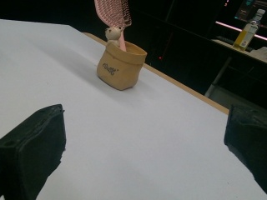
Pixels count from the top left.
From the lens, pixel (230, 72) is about 1600mm away.
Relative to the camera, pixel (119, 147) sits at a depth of 224mm.
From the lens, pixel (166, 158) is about 233mm away.
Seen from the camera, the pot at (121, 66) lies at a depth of 325mm.
